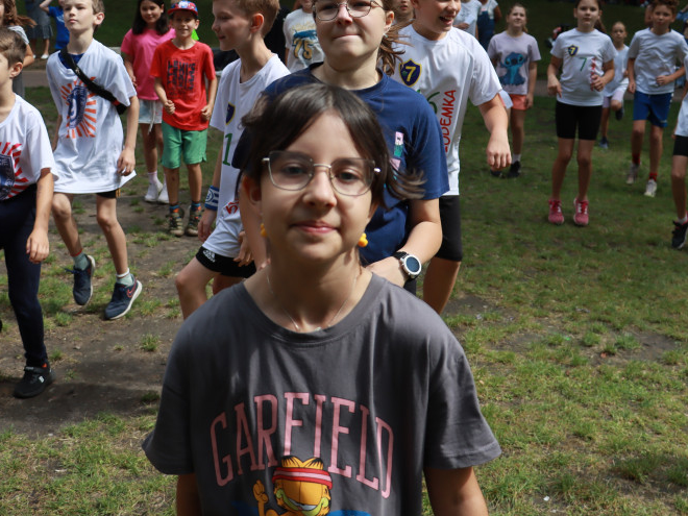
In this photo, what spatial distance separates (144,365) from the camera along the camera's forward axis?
5532 millimetres

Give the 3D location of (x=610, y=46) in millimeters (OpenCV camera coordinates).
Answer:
(3071, -2439, 9800)

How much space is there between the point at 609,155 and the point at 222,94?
399 inches

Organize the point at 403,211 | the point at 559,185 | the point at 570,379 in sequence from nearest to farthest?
the point at 403,211 < the point at 570,379 < the point at 559,185

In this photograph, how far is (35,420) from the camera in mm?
4729

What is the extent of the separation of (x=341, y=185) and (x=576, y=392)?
12.8 ft

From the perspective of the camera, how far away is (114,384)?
5.24 meters

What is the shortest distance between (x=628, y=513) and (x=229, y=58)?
985 cm

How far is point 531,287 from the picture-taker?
7.32 metres

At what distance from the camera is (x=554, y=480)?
165 inches

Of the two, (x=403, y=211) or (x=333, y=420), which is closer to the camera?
(x=333, y=420)

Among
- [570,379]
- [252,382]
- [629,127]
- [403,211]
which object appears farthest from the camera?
[629,127]

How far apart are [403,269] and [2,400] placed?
3.34m

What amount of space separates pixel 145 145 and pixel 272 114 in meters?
8.07

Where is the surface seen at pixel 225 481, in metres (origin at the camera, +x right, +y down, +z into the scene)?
(-0.26, 0.49, 1.85)

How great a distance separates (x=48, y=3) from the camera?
74.0ft

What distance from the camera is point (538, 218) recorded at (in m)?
9.68

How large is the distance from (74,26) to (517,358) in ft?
12.6

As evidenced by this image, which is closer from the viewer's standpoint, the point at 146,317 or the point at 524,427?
the point at 524,427

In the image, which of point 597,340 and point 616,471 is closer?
point 616,471

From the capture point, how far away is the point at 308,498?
1.80m

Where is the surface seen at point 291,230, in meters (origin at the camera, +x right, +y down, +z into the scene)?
(-0.11, -0.06, 1.72)

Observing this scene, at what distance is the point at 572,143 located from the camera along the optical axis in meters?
9.26
